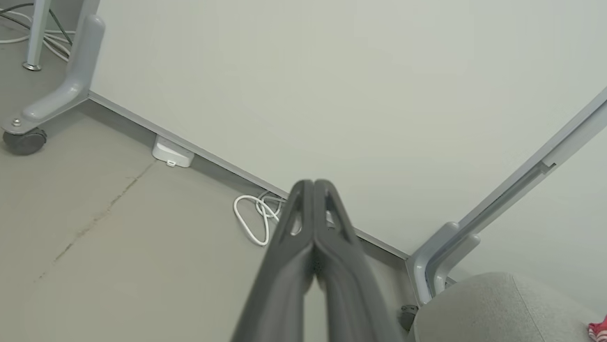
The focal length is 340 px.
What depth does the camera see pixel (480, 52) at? 65.7 centimeters from the camera.
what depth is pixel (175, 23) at Roughly 68.7 centimeters.
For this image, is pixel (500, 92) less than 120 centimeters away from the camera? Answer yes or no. yes
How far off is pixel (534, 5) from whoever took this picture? Estimated at 60.1 centimeters.
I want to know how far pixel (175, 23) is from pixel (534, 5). Best guess: 69.7 centimeters.
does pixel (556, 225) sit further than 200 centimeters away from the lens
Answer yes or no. no
